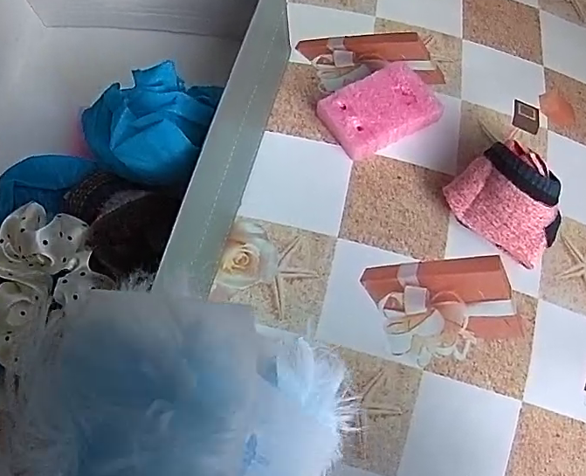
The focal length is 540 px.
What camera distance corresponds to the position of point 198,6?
35.1 cm

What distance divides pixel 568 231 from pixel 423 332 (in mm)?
129

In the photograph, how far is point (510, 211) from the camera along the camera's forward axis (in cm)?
29.8

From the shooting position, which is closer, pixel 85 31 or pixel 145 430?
pixel 145 430

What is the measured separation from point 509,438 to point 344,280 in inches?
5.30

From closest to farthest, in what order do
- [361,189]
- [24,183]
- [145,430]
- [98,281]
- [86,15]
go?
[145,430] < [98,281] < [24,183] < [361,189] < [86,15]

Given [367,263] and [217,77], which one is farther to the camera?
[217,77]

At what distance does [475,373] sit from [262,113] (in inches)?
7.81

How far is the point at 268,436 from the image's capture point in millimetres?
99

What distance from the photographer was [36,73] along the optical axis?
379 mm

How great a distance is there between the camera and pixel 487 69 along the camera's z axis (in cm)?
37.3

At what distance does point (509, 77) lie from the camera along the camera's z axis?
0.372m

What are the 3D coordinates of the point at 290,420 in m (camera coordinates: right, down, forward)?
(0.000, 0.036, 0.104)

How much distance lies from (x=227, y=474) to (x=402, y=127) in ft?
0.915

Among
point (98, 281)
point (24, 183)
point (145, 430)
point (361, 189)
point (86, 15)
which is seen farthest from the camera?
point (86, 15)

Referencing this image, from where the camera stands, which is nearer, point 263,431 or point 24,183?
point 263,431

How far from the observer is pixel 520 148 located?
327 millimetres

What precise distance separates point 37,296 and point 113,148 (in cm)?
9.4

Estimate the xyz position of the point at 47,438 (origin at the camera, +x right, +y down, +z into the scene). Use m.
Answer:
(-0.046, 0.037, 0.089)

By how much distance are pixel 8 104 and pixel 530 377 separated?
408 mm

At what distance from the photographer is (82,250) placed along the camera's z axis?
0.867 ft

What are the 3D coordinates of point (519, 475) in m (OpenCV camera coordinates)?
(0.141, 0.125, 0.278)

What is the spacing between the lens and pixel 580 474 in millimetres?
278
